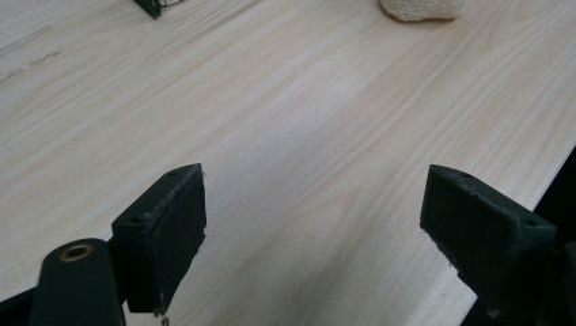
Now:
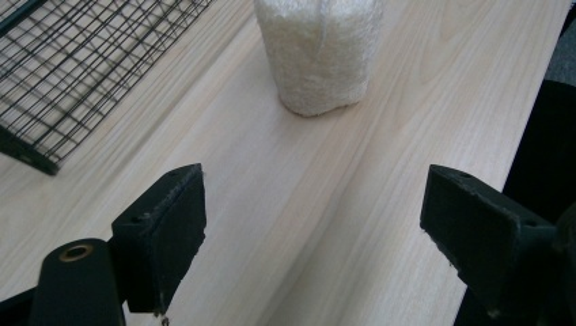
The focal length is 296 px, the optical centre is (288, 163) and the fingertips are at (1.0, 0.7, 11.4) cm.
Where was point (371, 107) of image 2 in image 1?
[464, 28]
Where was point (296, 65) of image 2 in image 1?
out of view
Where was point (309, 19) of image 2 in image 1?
out of view
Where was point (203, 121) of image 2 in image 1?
[301, 7]
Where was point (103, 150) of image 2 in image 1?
[206, 9]
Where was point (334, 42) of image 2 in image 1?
out of view
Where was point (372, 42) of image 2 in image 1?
out of view
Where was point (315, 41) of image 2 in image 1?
out of view
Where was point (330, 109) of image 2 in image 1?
[426, 18]
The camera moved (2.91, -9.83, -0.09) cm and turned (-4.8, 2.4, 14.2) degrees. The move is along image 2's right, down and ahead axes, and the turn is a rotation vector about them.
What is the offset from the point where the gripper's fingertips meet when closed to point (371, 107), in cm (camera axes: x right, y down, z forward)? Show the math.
Same point in image 1: (464, 28)
Lens distortion: small
Corrected for the turn = (464, 28) rotated by (4.8, -2.4, -14.2) degrees = (414, -39)
Shift in y = -39 - 107 = -146 px
Pixels from centre = -39 - 163 = -202 px
Depth = (focal length * move down - pixels from centre * move ahead) / shift = (296 * (-9.83) - (-202) * (-0.09)) / (-146) = (-2909.68 - 18.18) / (-146) = -2927.86 / (-146) = 20.1 cm
Right of the camera = (x - centre x) * depth / focal length = (371 - 288) * 20.1 / 296 = 5.6 cm
Down from the camera = (y - centre y) * depth / focal length = (107 - 163) * 20.1 / 296 = -3.8 cm
From the fingertips = (right, down, depth) - fingertips = (5.6, -3.8, 20.1) - (1.0, 0.7, 11.4) = (4.6, -4.5, 8.7) cm
Between the fingers? no
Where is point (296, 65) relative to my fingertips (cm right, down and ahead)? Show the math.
Same point in image 1: out of view, so can't triangulate
Depth by eye ≈ 15.1 cm
Right of the camera = (x - centre x) * depth / focal length = (296 - 288) * 15.1 / 296 = 0.4 cm
Down from the camera = (y - centre y) * depth / focal length = (65 - 163) * 15.1 / 296 = -5.0 cm
From the fingertips = (right, down, depth) - fingertips = (0.4, -5.0, 15.1) - (1.0, 0.7, 11.4) = (-0.6, -5.7, 3.7) cm
Between the fingers? no
